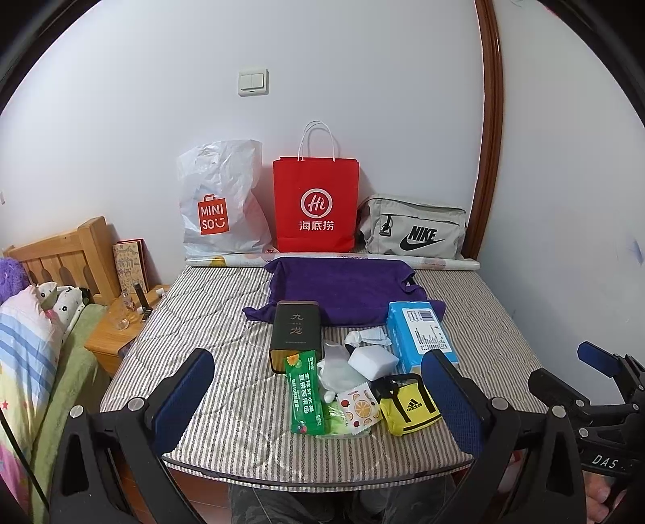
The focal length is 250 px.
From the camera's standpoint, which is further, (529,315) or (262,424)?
(529,315)

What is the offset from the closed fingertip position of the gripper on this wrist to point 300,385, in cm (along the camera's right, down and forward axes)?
(-2.6, 11.6, 20.1)

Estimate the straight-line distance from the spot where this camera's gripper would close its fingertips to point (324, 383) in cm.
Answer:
21.7

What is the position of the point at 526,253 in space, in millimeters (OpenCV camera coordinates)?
(650, -84, 571)

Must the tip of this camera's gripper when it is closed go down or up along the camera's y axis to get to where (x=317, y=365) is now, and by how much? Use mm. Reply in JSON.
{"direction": "down", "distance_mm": 87}

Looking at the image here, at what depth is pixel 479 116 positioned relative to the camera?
1.963 ft

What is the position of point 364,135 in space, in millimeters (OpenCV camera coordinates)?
(141, -442, 657)

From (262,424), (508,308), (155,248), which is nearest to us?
(262,424)

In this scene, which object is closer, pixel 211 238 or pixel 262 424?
pixel 262 424

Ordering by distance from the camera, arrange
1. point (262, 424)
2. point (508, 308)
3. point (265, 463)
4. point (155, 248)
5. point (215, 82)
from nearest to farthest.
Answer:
point (265, 463) → point (262, 424) → point (215, 82) → point (508, 308) → point (155, 248)

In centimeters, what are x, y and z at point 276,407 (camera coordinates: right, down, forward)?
(-6.4, 19.3, 33.6)

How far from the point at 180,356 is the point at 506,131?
1128 mm

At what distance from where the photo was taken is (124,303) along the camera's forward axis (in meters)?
0.729

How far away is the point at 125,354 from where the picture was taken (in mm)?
554

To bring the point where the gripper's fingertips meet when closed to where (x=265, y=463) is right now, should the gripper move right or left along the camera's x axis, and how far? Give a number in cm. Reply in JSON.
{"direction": "left", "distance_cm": 7.1}

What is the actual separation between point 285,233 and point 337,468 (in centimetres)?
59.8

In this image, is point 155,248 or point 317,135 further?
point 155,248

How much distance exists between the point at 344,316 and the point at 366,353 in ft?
0.409

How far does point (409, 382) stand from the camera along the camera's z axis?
13.68 inches

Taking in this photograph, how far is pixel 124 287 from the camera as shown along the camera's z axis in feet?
2.647

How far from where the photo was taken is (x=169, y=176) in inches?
26.37

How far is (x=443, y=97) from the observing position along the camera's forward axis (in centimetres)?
57.4

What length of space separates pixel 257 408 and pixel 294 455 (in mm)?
95

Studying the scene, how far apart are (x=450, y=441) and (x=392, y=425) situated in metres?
0.109

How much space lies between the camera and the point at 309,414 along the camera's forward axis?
30.2 cm

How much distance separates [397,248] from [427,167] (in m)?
0.320

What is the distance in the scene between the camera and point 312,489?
0.803ft
